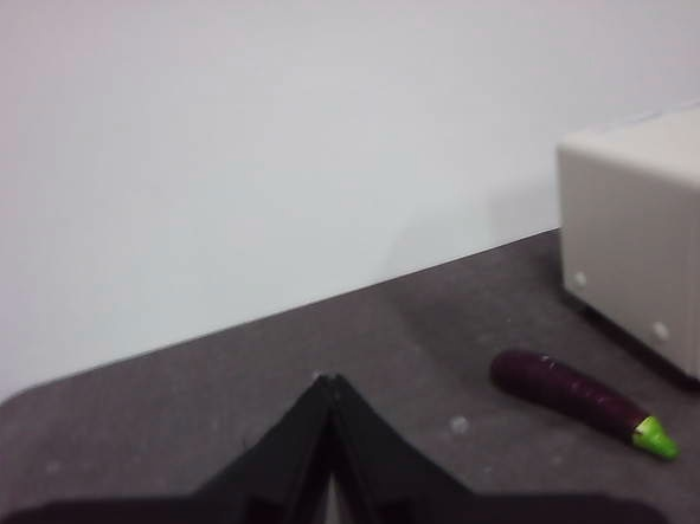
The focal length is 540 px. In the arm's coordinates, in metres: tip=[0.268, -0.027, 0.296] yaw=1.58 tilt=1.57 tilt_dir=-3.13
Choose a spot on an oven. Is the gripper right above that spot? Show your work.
Oven: pixel (634, 235)
Where the gripper would land: below the image
Offset right in the image ≈ 0.240 m
Offset up in the image ≈ 0.342 m
Image right, in the arm's axes = (cos(yaw), sin(yaw)) = (cos(1.58), sin(1.58)) = (-0.009, 1.000)
Image up, in the arm's axes = (-sin(yaw), cos(yaw)) = (-1.000, -0.009)
Move = offset right · image right + offset up · image up = 0.240 · (-0.009, 1.000) + 0.342 · (-1.000, -0.009) = (-0.344, 0.237) m
Target = tip + move = (0.268, -0.027) + (-0.344, 0.237) = (-0.076, 0.210) m
Length of the move = √((-0.344)² + 0.237²) = 0.418 m
Lined up (within 0.02 m)? 0.418 ≥ 0.02, so no
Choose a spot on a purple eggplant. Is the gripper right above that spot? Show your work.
Purple eggplant: pixel (575, 398)
Where the gripper would land: below the image
Offset right in the image ≈ 0.160 m
Offset up in the image ≈ 0.286 m
Image right, in the arm's axes = (cos(yaw), sin(yaw)) = (cos(1.58), sin(1.58)) = (-0.009, 1.000)
Image up, in the arm's axes = (-sin(yaw), cos(yaw)) = (-1.000, -0.009)
Move = offset right · image right + offset up · image up = 0.160 · (-0.009, 1.000) + 0.286 · (-1.000, -0.009) = (-0.287, 0.157) m
Target = tip + move = (0.268, -0.027) + (-0.287, 0.157) = (-0.019, 0.130) m
Length of the move = √((-0.287)² + 0.157²) = 0.327 m
Lined up (within 0.02 m)? 0.327 ≥ 0.02, so no
